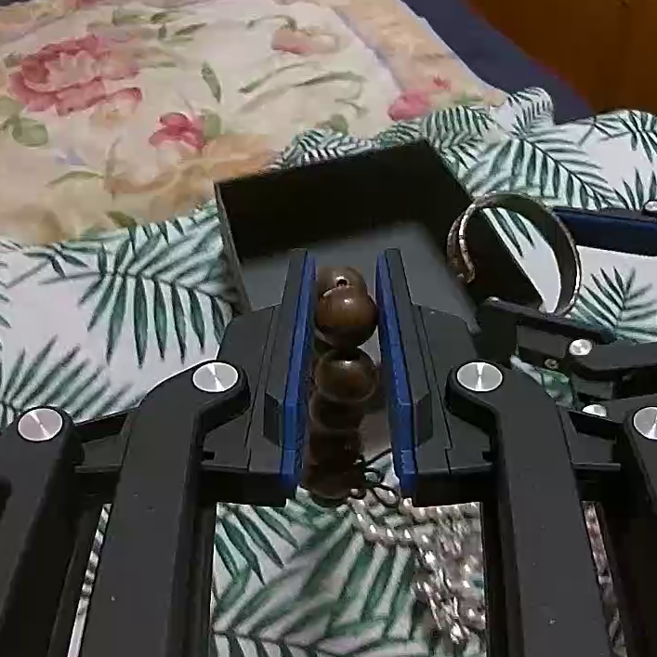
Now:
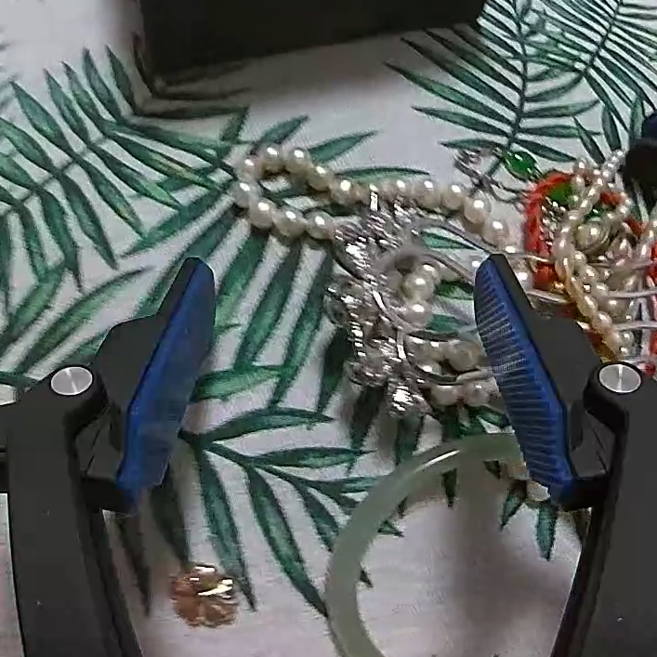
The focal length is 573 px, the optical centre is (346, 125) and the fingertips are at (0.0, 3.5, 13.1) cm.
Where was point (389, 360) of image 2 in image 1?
[450, 614]
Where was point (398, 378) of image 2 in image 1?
[455, 623]
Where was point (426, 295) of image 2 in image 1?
[470, 575]
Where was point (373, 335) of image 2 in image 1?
[441, 602]
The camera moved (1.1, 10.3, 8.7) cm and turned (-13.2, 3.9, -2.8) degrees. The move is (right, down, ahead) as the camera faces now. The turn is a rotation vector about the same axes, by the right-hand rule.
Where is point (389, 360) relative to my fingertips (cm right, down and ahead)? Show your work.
Same point in image 1: (450, 614)
Lens distortion: too large to triangulate
Estimated depth ≈ 11.7 cm
Right of the camera ≈ 0.9 cm
Down from the camera ≈ 5.1 cm
From the fingertips = (right, down, depth) - fingertips = (0.9, 5.1, 11.7) - (0.0, 3.5, 13.1) = (0.9, 1.6, -1.4) cm
Between the fingers? maybe
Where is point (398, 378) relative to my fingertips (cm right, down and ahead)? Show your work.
Same point in image 1: (455, 623)
Lens distortion: too large to triangulate
Estimated depth ≈ 11.5 cm
Right of the camera ≈ 1.1 cm
Down from the camera ≈ 5.5 cm
From the fingertips = (right, down, depth) - fingertips = (1.1, 5.5, 11.5) - (0.0, 3.5, 13.1) = (1.1, 2.0, -1.6) cm
Between the fingers? maybe
